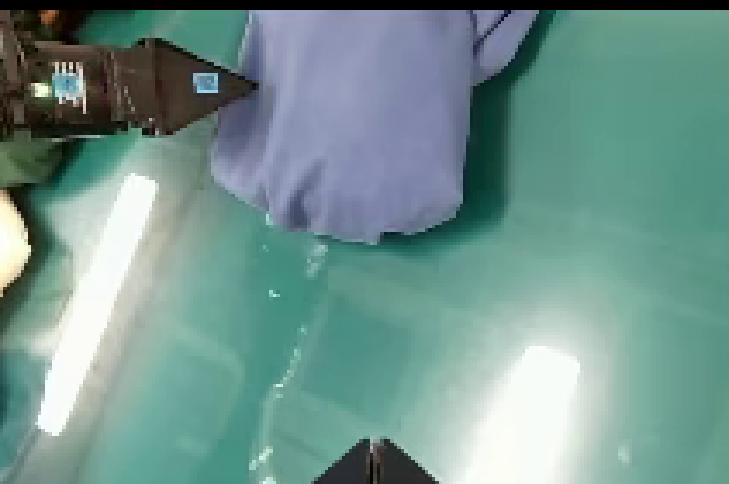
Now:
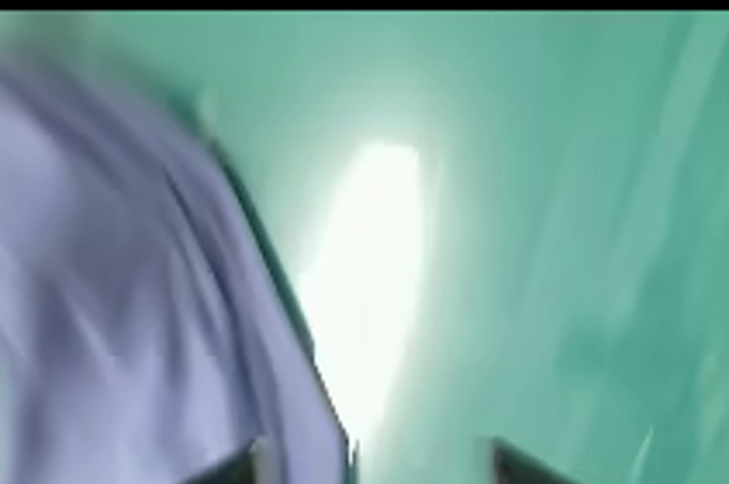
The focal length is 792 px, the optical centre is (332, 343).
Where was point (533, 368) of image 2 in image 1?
out of view
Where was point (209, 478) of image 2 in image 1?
on the gripper
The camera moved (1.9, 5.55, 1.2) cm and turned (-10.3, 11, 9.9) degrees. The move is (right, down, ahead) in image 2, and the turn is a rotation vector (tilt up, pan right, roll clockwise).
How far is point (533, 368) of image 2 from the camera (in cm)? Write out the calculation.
Same point in image 1: out of view, so can't triangulate
Estimated depth: about 42.6 cm
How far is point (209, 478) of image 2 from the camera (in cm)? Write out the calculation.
Same point in image 1: it moves with the camera, so can't triangulate
Estimated depth: about 14.3 cm
